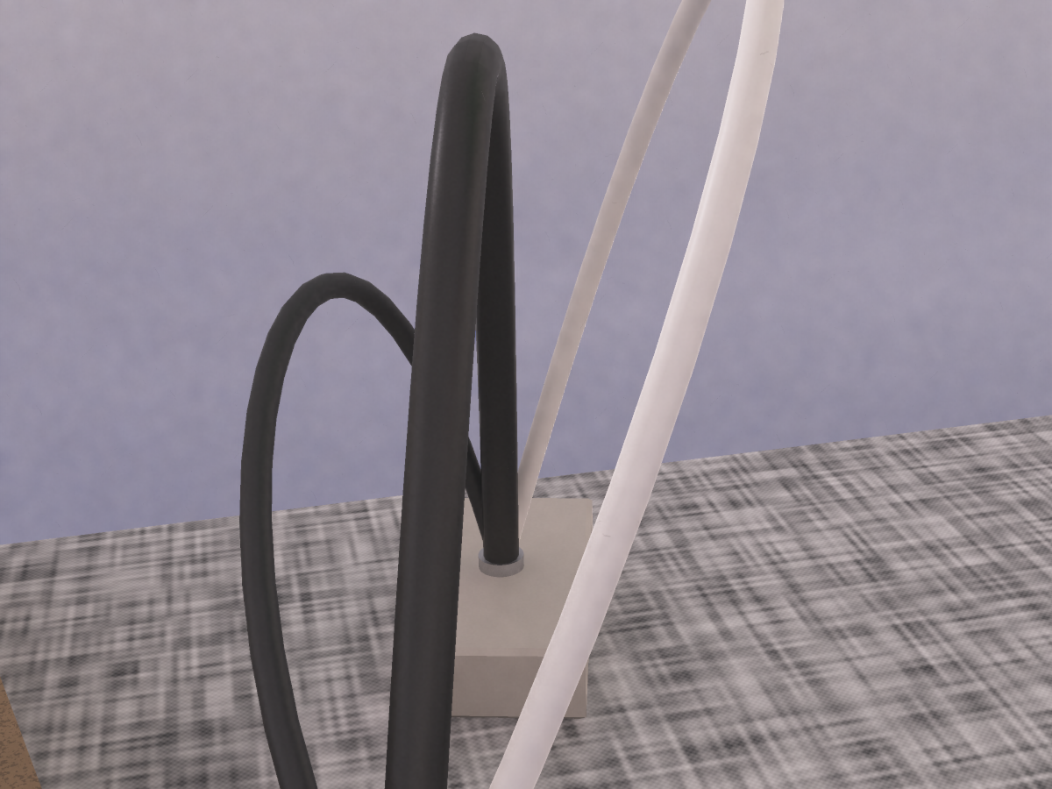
[request] the depth at the surface at <840, 686>? Roughly is fine.
[reply] From the viewpoint of this photo, the surface at <840, 686> is 0.52 metres away.
[request] Distance of the surface at <866, 211> relative to the surface at <363, 361>? Roughly is fine.
[reply] The distance of the surface at <363, 361> from the surface at <866, 211> is about 0.35 metres.
[request] What's the camera's distance to the surface at <866, 211>? Roughly is fine.
[reply] Looking through the camera, the surface at <866, 211> is about 0.97 metres away.
[request] How much distance lies between the surface at <508, 412> and the surface at <707, 259>, point to point? Roughly is fine.
[reply] distance from the surface at <508, 412> to the surface at <707, 259> is roughly 0.23 metres
[request] what's the real distance the surface at <586, 287> to the surface at <650, 137>
Roughly is fine.
[reply] Straight-line distance, the surface at <586, 287> to the surface at <650, 137>: 0.06 metres.
[request] How far away from the viewer does the surface at <707, 259> sit? Roughly is fine.
[reply] The surface at <707, 259> sits 0.27 metres from the camera.
